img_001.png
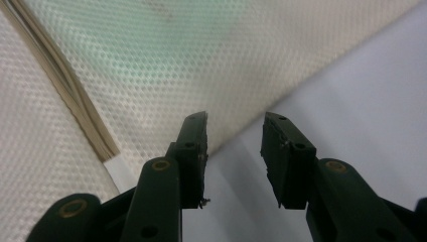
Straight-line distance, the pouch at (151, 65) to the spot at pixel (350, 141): 14.4 cm.
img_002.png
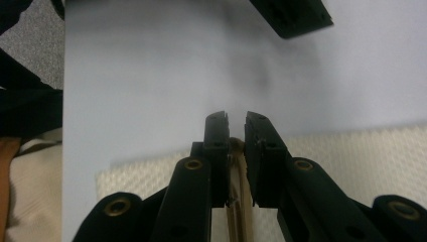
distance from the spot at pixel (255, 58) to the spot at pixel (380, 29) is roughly 9.3 cm
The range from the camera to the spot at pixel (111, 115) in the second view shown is 14.2 cm.
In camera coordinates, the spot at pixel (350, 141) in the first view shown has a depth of 14.9 cm.
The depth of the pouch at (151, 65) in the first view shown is 14.4 cm.
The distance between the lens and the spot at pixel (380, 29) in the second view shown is 15.5 cm.
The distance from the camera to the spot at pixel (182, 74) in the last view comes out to 14.8 cm.
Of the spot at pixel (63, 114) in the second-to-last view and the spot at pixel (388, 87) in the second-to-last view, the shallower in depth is the spot at pixel (63, 114) in the second-to-last view.
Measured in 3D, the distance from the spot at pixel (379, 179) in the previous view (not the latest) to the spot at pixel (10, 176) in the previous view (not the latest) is 23.3 cm.
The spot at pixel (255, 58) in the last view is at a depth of 15.0 cm.
